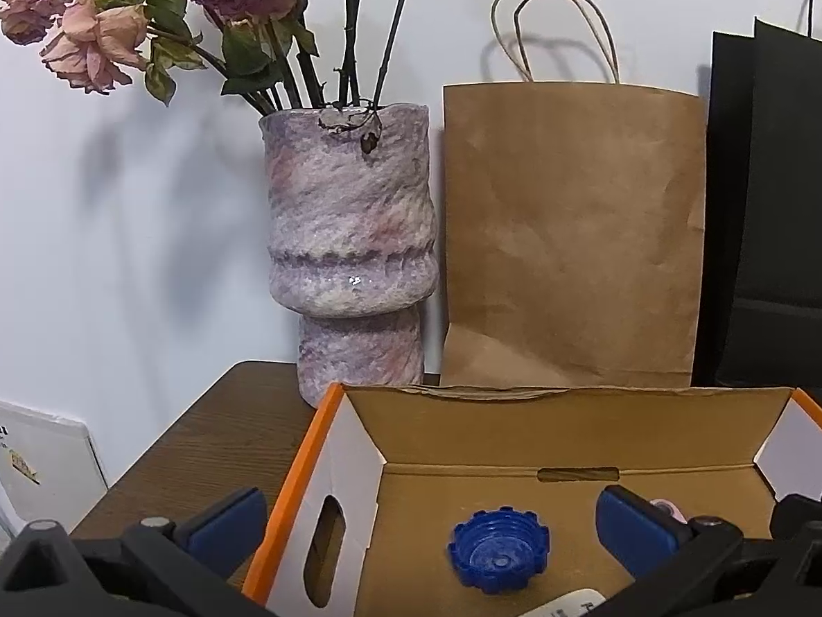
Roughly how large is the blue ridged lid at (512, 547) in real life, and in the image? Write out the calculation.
Actual size ≈ 5.5 cm
Edge pixels: (449, 558), (549, 542)
Size in the image = √((549 − 449)² + (558 − 542)²) = 101 px
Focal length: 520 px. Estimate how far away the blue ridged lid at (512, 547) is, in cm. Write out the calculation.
Distance = focal length × actual size ÷ size in the image = 520 × 5.5 ÷ 101 = 28.3 cm
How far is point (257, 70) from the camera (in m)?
0.307
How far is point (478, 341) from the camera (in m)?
0.431
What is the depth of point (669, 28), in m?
0.337
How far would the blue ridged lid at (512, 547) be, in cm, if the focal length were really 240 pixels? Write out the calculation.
Distance = focal length × actual size ÷ size in the image = 240 × 5.5 ÷ 101 = 13.1 cm
